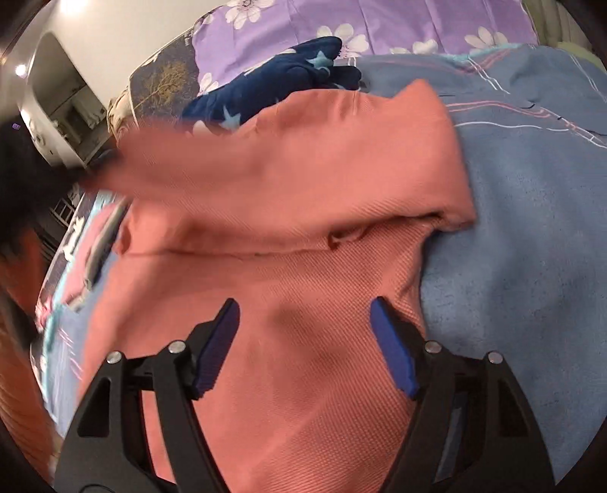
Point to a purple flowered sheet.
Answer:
[379,22]

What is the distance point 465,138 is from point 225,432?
0.252 metres

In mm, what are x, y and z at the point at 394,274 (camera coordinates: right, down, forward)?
(44, 17, 106)

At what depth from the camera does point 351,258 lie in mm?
126

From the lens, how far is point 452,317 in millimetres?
86

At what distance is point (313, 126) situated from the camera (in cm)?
20.9

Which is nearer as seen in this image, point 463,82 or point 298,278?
point 298,278

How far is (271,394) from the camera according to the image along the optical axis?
10.0 centimetres

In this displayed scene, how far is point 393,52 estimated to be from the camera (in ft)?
1.671

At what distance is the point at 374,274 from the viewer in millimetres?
114

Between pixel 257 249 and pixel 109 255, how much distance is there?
34.7cm

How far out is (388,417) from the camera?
0.225 ft

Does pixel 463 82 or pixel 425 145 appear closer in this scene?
pixel 425 145

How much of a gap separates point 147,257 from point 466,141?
325 millimetres

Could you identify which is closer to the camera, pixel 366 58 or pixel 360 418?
pixel 360 418

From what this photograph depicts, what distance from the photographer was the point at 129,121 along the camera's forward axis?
91.5cm

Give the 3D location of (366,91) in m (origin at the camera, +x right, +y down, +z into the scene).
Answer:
(0.098, -0.231, 0.299)

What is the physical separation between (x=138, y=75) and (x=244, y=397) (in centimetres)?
148.3
